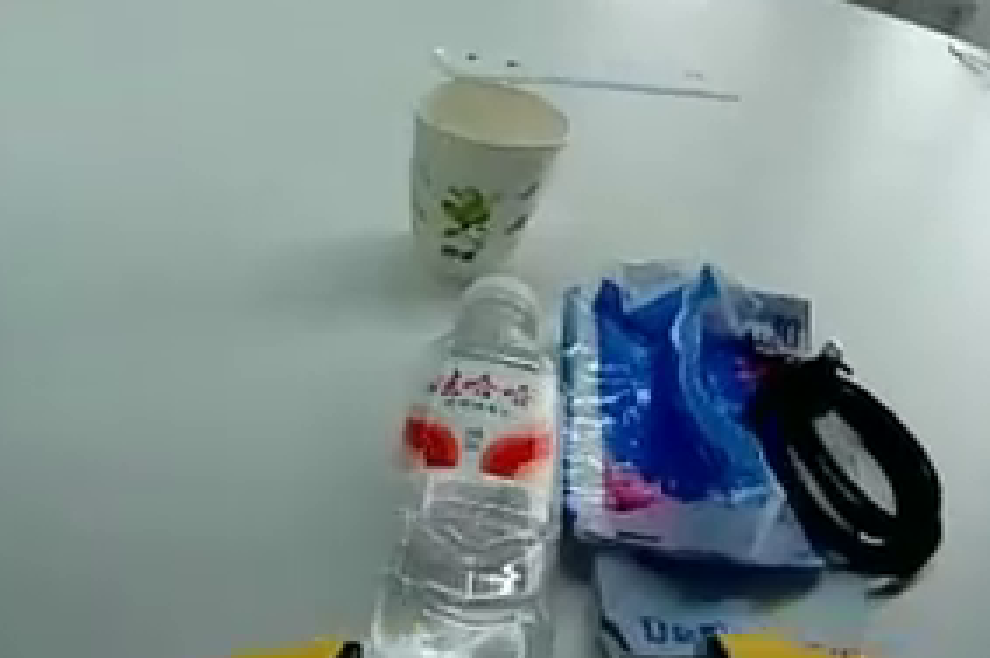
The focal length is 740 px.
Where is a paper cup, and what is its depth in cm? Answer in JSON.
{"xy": [477, 183], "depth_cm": 31.7}
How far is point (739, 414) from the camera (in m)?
0.301
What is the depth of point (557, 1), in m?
0.762
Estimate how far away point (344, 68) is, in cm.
51.6
